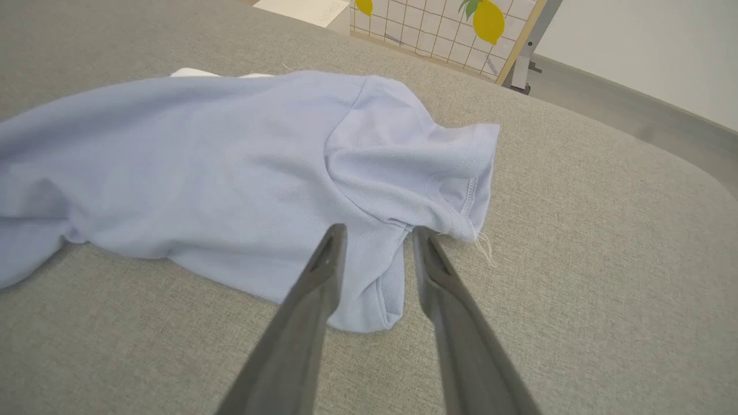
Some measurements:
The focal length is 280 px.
Question: How far would I have to move to get from the sleeve hem @ [470, 196] to the point at [477, 27] in a straight line? Give it in millimeters. Return JSON.
Answer: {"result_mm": 669}

Question: Please compare the point at [403, 234] and the point at [477, 27] and say which is nearer to the camera. Return JSON.
Answer: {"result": "point at [403, 234]"}

Question: What depth would a depth sensor at the camera report for the point at [597, 260]? Give it in millimeters. Return JSON.
Answer: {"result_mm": 228}

Question: Please report the distance between the lens and the point at [343, 100]. Give it in millimeters. Return JSON.
Answer: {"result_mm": 211}

Question: Find the depth of the point at [138, 165]. Give it in millimeters. Return JSON.
Answer: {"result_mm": 198}

